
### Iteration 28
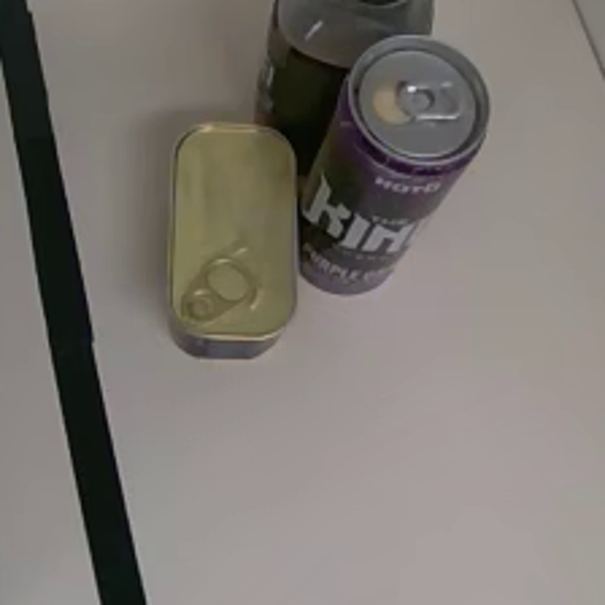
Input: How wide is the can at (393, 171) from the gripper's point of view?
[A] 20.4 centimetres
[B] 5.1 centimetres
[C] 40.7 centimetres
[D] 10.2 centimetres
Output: [B]

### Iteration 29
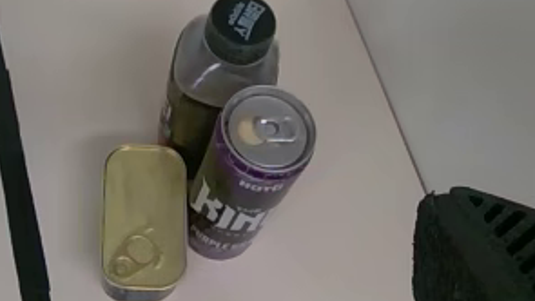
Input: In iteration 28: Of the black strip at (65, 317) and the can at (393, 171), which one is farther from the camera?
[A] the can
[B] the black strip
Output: [B]
